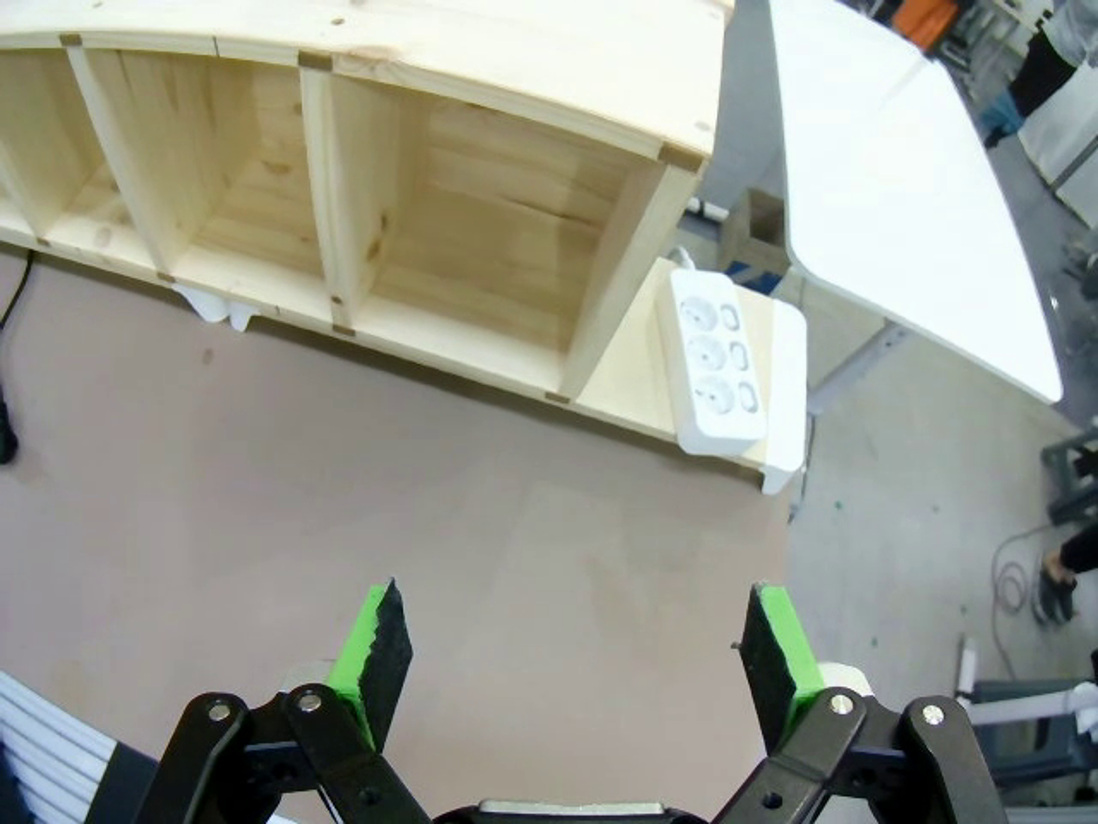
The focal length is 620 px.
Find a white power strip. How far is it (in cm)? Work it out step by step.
Location: (707, 351)
Opposite edges: (668, 369), (751, 355)
Size in pixels = sqrt((751 - 668)^2 + (369 - 355)^2) = 84 px
Physical size ≈ 7.9 cm
Distance from the camera = focal length * physical size / size in pixels = 620 * 7.9 / 84 = 58.3 cm
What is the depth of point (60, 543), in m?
0.427
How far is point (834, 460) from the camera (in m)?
1.759
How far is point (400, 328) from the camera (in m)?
0.506
